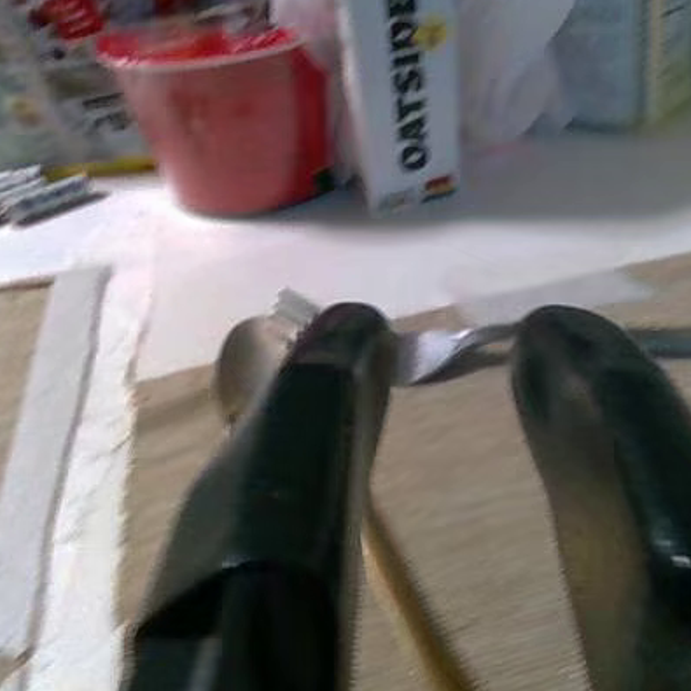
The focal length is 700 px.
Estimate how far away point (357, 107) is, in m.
0.297
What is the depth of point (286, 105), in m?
0.315
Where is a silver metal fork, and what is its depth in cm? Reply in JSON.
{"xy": [427, 354], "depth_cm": 24.3}
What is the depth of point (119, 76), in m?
0.319
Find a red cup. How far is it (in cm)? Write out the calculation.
Position in the image: (228, 100)
Endpoints: (136, 119), (325, 111)
Apparent size = sqrt((325 - 136)^2 + (119 - 111)^2) = 189 px
Actual size: about 9.0 cm
Depth = focal length * actual size / apparent size = 700 * 9.0 / 189 = 33.3 cm
